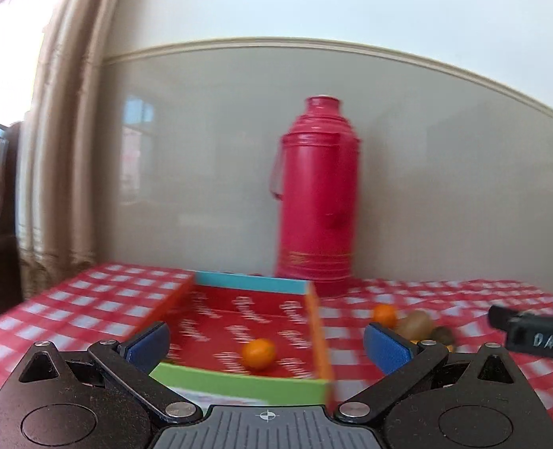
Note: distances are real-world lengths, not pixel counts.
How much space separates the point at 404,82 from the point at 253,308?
0.60 metres

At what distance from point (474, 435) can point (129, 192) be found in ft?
2.41

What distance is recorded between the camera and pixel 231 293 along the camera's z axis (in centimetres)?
40.7

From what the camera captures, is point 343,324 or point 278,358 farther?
point 343,324

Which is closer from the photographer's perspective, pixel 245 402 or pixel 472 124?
pixel 245 402

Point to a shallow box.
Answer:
(240, 382)

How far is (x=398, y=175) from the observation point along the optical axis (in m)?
0.62

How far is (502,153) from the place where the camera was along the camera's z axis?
599 millimetres

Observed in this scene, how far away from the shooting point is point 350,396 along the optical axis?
23.4 centimetres

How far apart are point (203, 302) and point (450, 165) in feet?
2.02

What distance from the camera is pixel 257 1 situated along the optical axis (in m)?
0.60

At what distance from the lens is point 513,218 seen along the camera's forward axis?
2.010 ft

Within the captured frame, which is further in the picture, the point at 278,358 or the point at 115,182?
the point at 115,182

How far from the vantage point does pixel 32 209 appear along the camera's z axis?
49.7cm

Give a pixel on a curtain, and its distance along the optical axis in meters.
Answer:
(62, 169), 0.549 meters

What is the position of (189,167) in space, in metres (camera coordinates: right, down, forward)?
(-0.194, -0.132, 0.637)

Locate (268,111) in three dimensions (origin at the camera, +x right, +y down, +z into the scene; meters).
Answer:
(-0.017, -0.249, 0.619)

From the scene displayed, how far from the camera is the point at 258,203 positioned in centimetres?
63.8

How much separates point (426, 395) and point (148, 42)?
85.2cm
